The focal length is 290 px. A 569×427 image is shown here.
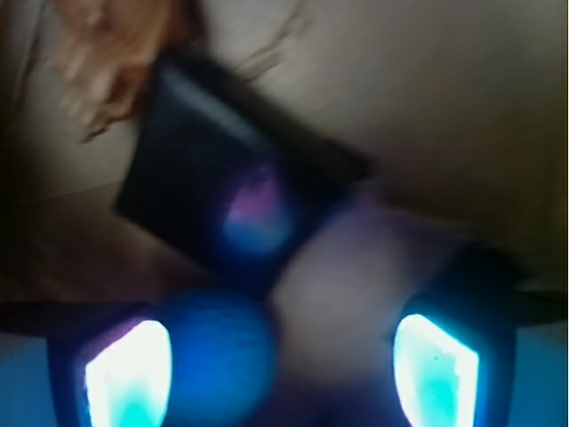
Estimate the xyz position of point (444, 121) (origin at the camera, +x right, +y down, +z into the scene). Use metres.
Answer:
(0.057, -0.032, 0.093)

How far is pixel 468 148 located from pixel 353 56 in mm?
49

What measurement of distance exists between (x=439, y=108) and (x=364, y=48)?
31 millimetres

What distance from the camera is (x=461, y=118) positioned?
0.301ft

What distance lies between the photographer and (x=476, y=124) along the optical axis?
0.092 m

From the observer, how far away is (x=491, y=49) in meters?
0.084

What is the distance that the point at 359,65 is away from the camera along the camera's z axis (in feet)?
0.297

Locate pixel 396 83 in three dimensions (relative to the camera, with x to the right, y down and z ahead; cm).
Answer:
(4.0, -4.3, 9.1)

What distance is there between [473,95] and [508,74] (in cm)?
1.3

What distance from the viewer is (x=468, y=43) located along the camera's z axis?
8.5cm

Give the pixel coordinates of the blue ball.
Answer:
(218, 357)

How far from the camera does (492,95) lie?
8.8 cm

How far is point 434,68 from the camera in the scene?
0.289ft

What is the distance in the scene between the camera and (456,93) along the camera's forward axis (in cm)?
9.0

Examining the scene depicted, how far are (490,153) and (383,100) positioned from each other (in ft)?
0.134
